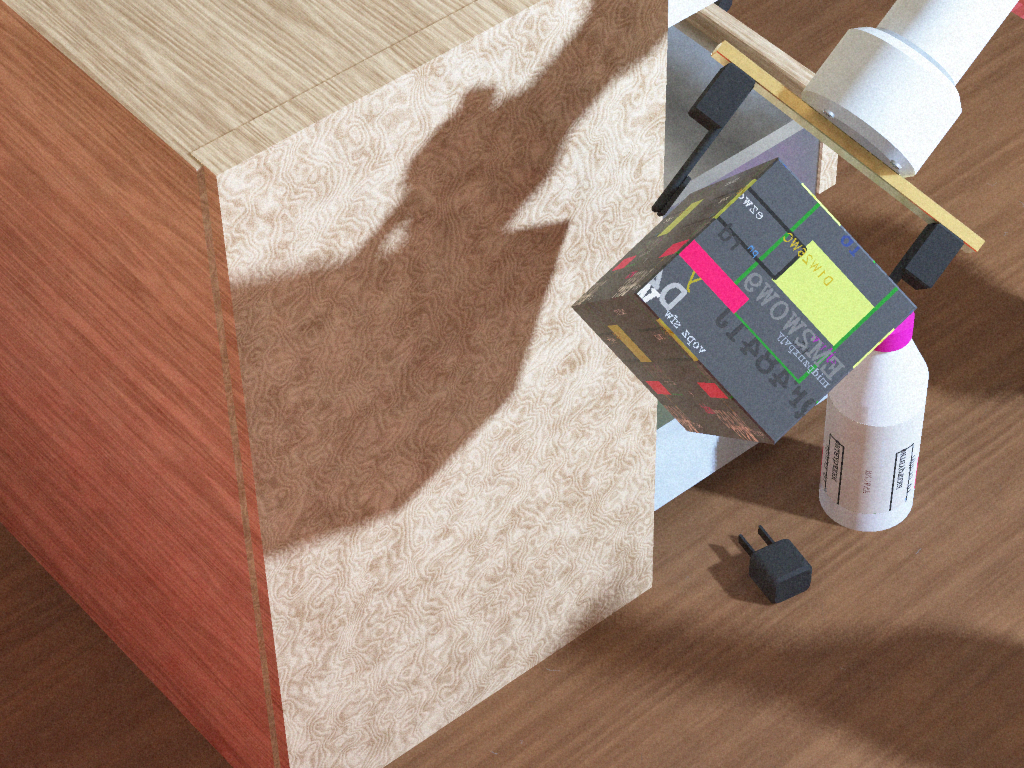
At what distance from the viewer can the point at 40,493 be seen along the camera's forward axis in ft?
4.90

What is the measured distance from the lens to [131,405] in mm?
1314

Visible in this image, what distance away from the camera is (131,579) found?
4.727 ft

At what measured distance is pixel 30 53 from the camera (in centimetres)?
120.0

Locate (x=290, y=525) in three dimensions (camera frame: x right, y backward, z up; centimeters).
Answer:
(-10.0, -128.2, -6.4)

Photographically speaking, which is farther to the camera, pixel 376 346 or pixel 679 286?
pixel 376 346

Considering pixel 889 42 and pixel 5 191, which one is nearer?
pixel 889 42

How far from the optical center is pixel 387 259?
121.9 cm

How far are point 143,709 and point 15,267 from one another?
26.8cm

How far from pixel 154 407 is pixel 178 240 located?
141 mm

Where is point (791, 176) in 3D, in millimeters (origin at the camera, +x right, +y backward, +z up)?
(103, -1047, 77)

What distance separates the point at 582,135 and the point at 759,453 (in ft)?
1.28

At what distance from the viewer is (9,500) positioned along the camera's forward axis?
1.54 meters

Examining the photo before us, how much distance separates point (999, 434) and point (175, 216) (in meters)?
0.62

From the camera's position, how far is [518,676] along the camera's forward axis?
58.91 inches

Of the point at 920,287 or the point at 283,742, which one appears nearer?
the point at 920,287

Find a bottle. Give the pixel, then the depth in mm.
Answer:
(875, 436), 1507 mm

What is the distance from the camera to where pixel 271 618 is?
1.31m
